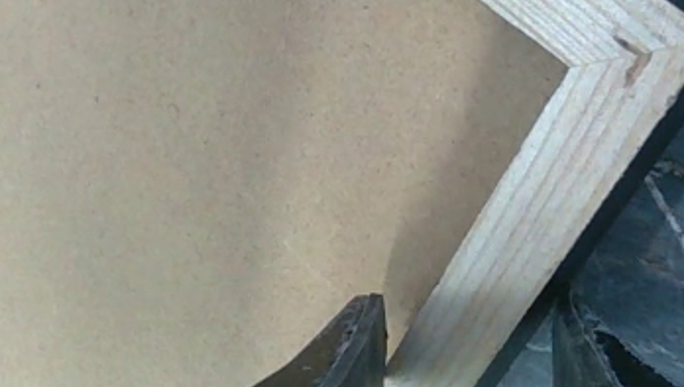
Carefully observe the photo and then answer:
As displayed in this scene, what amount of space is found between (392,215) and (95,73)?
0.078 meters

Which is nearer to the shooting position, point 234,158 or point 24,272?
point 234,158

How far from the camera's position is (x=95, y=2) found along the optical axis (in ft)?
0.619

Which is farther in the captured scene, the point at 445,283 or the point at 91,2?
the point at 91,2

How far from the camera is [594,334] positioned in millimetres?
113

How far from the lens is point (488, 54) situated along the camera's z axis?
136 millimetres

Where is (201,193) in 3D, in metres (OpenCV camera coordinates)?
(-0.028, 0.000, 0.182)

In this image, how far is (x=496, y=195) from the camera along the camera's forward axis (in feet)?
0.447

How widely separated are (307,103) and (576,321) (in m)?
0.067

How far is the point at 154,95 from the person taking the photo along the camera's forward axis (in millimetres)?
184

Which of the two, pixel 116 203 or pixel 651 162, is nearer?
pixel 651 162

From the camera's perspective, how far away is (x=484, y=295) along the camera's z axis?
0.468ft

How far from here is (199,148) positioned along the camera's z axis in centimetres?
18.0

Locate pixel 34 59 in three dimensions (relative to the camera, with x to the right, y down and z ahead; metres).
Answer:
(-0.068, -0.030, 0.205)

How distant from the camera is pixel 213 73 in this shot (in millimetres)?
173

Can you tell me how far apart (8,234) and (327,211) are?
0.333 ft

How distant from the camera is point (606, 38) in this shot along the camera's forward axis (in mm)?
117

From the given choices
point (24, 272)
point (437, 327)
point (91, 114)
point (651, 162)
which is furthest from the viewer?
point (24, 272)

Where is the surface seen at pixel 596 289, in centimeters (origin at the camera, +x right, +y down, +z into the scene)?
(4.5, 1.7, 14.4)

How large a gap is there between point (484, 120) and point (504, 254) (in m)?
0.022

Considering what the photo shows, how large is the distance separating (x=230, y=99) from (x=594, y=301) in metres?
0.080

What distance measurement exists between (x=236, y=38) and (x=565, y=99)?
7.0 cm

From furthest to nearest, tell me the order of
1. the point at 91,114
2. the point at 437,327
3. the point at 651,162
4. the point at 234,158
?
the point at 91,114 > the point at 234,158 > the point at 437,327 > the point at 651,162
